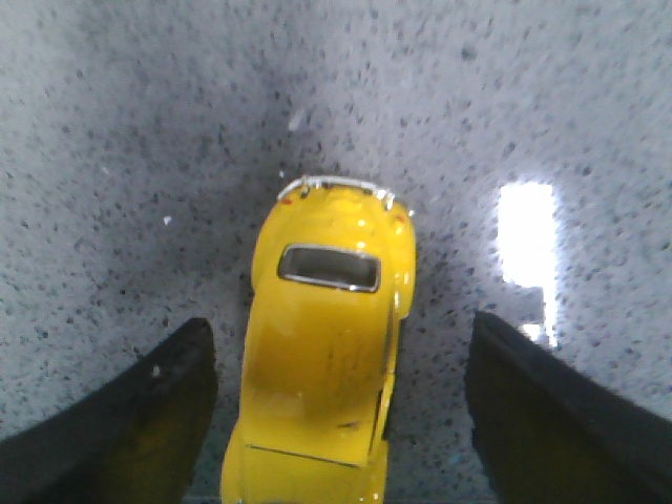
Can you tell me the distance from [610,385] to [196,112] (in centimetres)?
14.9

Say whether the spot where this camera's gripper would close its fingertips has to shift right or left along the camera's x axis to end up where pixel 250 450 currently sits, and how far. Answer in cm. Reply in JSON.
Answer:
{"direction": "left", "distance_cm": 2.1}

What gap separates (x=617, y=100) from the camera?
14.9cm

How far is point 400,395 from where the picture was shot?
0.16 m

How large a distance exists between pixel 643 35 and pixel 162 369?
15.2 cm

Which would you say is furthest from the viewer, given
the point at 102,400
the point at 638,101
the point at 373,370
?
the point at 638,101

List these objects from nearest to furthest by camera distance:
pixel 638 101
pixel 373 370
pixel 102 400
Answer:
1. pixel 102 400
2. pixel 373 370
3. pixel 638 101

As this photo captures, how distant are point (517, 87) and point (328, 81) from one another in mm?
55

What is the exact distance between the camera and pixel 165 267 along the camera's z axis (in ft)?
0.54

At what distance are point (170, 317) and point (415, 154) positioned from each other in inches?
3.61

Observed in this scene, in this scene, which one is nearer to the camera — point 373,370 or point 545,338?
point 373,370

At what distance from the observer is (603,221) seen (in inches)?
5.95

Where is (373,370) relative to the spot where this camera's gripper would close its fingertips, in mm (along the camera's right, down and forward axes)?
(9, 0, 6)

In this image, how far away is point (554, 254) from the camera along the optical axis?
0.502ft

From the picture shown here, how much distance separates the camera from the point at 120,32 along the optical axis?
6.31 inches

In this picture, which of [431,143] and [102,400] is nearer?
[102,400]

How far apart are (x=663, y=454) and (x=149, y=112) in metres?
0.15

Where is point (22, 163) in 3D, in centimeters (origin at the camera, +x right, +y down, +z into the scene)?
(-10.0, -2.2, 16.6)

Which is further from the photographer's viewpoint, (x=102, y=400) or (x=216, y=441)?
(x=216, y=441)

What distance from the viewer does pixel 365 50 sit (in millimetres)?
154

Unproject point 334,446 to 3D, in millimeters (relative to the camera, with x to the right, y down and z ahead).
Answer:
(-1, 52, 125)

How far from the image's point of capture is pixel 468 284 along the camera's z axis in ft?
0.51

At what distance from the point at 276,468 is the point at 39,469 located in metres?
0.08

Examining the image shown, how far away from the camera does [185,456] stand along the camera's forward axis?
9.7cm

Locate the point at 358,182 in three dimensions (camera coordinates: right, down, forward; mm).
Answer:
(6, -15, 154)

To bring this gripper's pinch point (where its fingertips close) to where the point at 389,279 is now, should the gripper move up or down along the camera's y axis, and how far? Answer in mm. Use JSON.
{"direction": "up", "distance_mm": 21}

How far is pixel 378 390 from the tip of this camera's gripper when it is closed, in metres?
0.01
